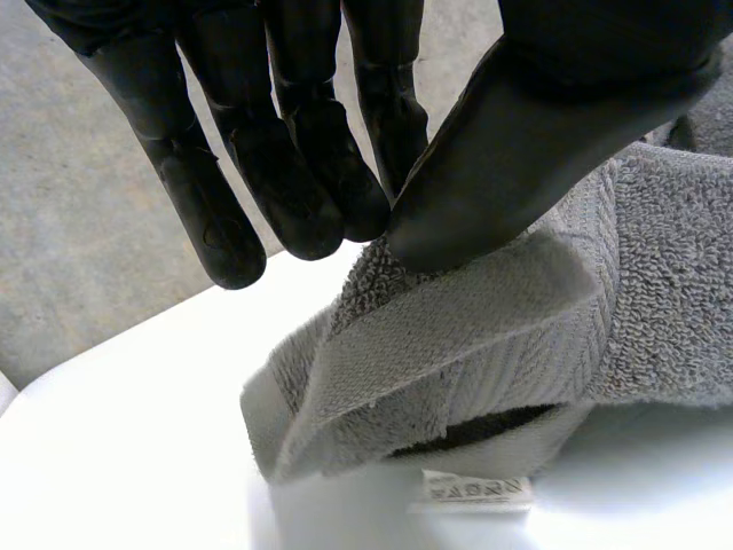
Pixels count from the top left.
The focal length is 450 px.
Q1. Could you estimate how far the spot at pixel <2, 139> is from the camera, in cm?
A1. Approx. 51.9 cm.

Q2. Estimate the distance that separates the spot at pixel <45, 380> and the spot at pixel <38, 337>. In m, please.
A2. Approx. 0.061 m.

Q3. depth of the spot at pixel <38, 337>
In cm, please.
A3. Approx. 58.1 cm.

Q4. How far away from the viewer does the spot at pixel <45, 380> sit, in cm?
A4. Approx. 55.9 cm.

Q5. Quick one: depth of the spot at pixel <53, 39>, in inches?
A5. Approx. 20.2 in.

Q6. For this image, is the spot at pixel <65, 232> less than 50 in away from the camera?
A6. Yes.

